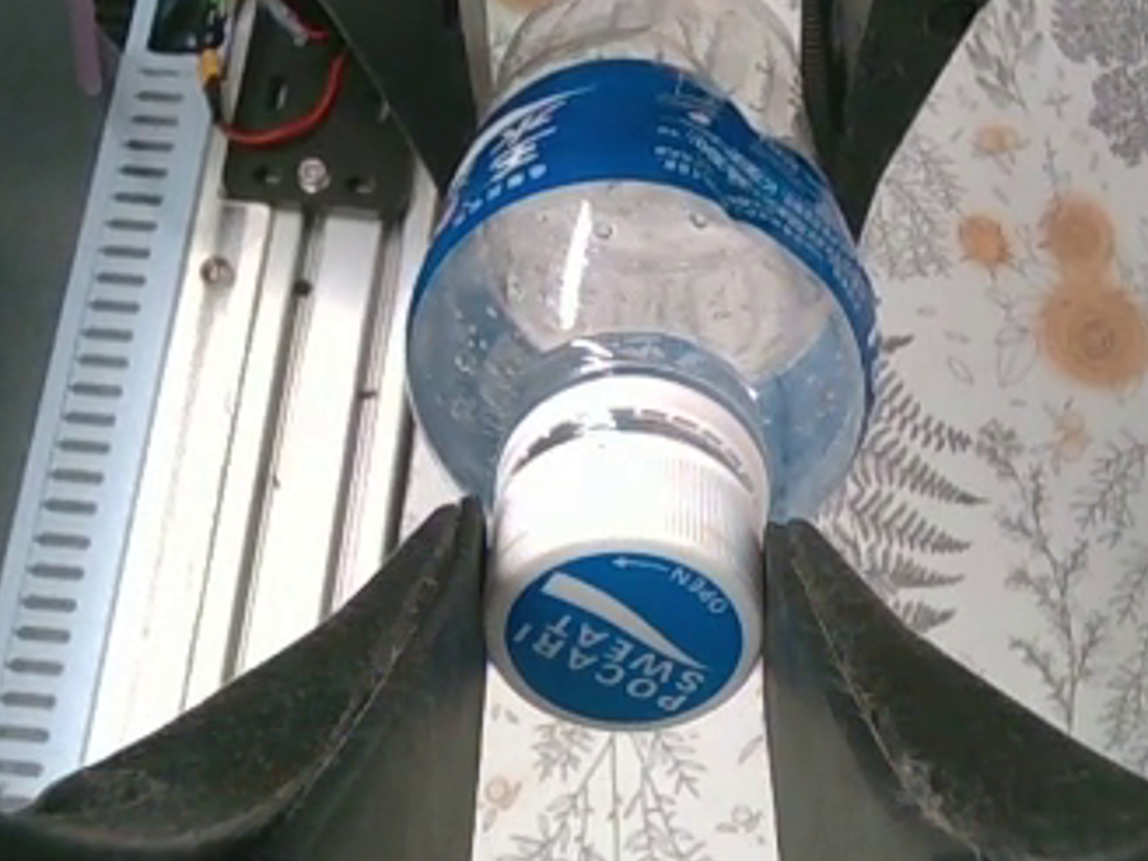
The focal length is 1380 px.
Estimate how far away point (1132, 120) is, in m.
0.56
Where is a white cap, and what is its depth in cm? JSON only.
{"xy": [631, 481], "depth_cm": 14.1}
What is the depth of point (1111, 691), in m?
0.49
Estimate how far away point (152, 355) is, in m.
0.50
